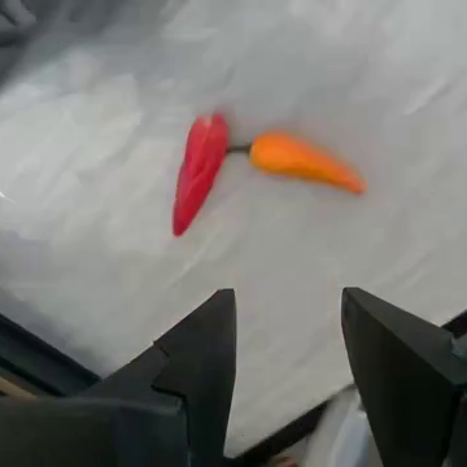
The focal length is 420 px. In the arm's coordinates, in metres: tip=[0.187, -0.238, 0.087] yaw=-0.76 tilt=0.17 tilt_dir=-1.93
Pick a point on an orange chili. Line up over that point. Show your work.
Orange chili: pixel (305, 158)
Where the gripper would land: (257, 187)
Error right in the picture: about 0.017 m
Error up in the picture: about 0.017 m
Picture right, in the arm's axes = (cos(yaw), sin(yaw)) = (cos(-0.76), sin(-0.76)) = (0.725, -0.689)
Picture up, in the arm's axes = (-sin(yaw), cos(yaw)) = (0.689, 0.725)
Move = error right * picture right + error up * picture up = 0.017 * (0.725, -0.689) + 0.017 * (0.689, 0.725) = (0.024, 0.001) m
Target = tip + move = (0.187, -0.238) + (0.024, 0.001) = (0.211, -0.237) m
Distance to move = sqrt(0.024^2 + 0.001^2) = 0.024 m
Lined up already (within 0.02 m)? 0.024 >= 0.02, so no
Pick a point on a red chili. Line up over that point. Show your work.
Red chili: pixel (200, 171)
Where the gripper would land: (257, 187)
Error right in the picture: about -0.024 m
Error up in the picture: about 0.012 m
Picture right, in the arm's axes = (cos(yaw), sin(yaw)) = (cos(-0.76), sin(-0.76)) = (0.725, -0.689)
Picture up, in the arm's axes = (-sin(yaw), cos(yaw)) = (0.689, 0.725)
Move = error right * picture right + error up * picture up = -0.024 * (0.725, -0.689) + 0.012 * (0.689, 0.725) = (-0.009, 0.025) m
Target = tip + move = (0.187, -0.238) + (-0.009, 0.025) = (0.178, -0.213) m
Distance to move = sqrt((-0.009)^2 + 0.025^2) = 0.027 m
Lined up already (within 0.02 m)? 0.027 >= 0.02, so no
